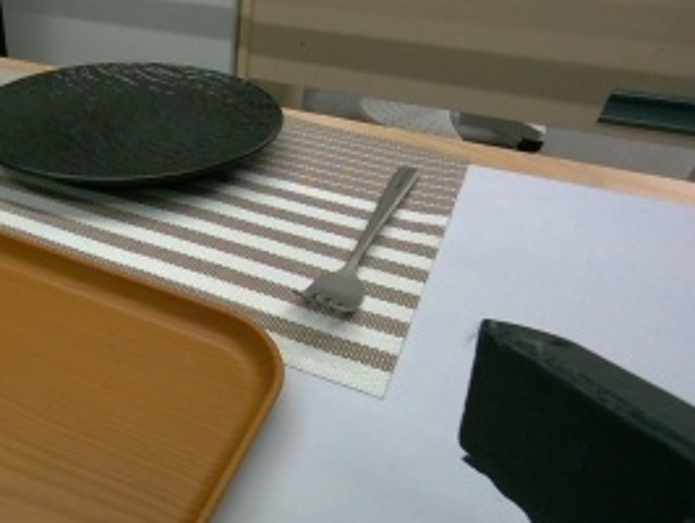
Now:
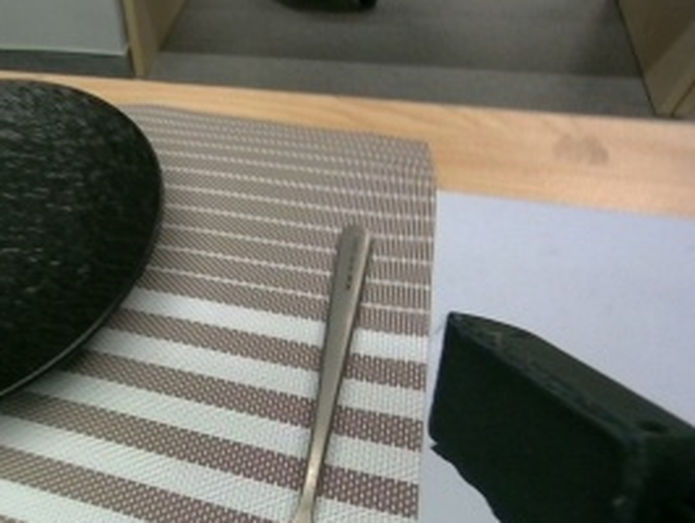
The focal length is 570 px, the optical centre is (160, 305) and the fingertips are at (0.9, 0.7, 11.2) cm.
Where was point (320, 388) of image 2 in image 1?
[368, 223]
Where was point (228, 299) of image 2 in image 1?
[310, 184]
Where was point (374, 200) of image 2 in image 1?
[424, 162]
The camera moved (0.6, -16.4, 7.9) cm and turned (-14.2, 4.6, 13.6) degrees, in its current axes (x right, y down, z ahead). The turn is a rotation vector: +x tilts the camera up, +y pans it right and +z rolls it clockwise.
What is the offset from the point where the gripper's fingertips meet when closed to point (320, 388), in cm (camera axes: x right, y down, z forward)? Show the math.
Match in image 1: (368, 223)
Lens distortion: small
Corrected for the turn = (368, 223) rotated by (14.2, -4.6, -13.6) degrees = (289, 30)
Parallax in y = 30 − 388 = -358 px
Pixels from centre = 30 − 305 = -275 px
Depth = (focal length × move down − pixels from centre × move ahead) ÷ parallax = (570 × (-16.4) − (-275) × 7.9) ÷ (-358) = (-9348 − (-2172.5)) ÷ (-358) = -7175.5 ÷ (-358) = 20.0 cm
Right of the camera = (x − centre x) × depth ÷ focal length = (320 − 160) × 20.0 ÷ 570 = 5.6 cm
Down from the camera = (y − centre y) × depth ÷ focal length = (388 − 305) × 20.0 ÷ 570 = 2.9 cm
Offset = (right, down, depth) − fingertips = (5.6, 2.9, 20.0) − (0.9, 0.7, 11.2) = (4.7, 2.2, 8.8) cm
Is that point where the fingertips would close? no
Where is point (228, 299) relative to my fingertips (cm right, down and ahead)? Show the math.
Match in image 1: (310, 184)
Lens distortion: small
Corrected for the turn = (310, 184) rotated by (14.2, -4.6, -13.6) degrees = (222, -1)
Parallax in y = -1 − 299 = -300 px
Pixels from centre = -1 − 305 = -306 px
Depth = (focal length × move down − pixels from centre × move ahead) ÷ parallax = (570 × (-16.4) − (-306) × 7.9) ÷ (-300) = (-9348 − (-2417.4)) ÷ (-300) = -6930.6 ÷ (-300) = 23.1 cm
Right of the camera = (x − centre x) × depth ÷ focal length = (228 − 160) × 23.1 ÷ 570 = 2.8 cm
Down from the camera = (y − centre y) × depth ÷ focal length = (299 − 305) × 23.1 ÷ 570 = -0.2 cm
Offset = (right, down, depth) − fingertips = (2.8, -0.2, 23.1) − (0.9, 0.7, 11.2) = (1.9, -0.9, 11.9) cm
Is that point where the fingertips would close? no
